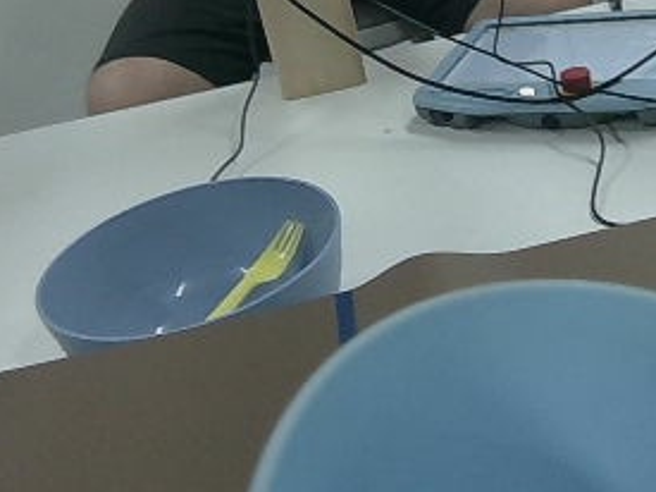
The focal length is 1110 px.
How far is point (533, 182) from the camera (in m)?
0.923
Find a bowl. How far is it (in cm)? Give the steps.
Location: (146, 275)
Edges: (36, 294), (340, 221)
Size in pixels = sqrt((340 - 36)^2 + (294 - 221)^2) = 313 px
Actual size: about 19.4 cm
Depth = focal length * actual size / size in pixels = 1110 * 19.4 / 313 = 68.8 cm
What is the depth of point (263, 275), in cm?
76.1
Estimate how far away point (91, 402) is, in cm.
56.6
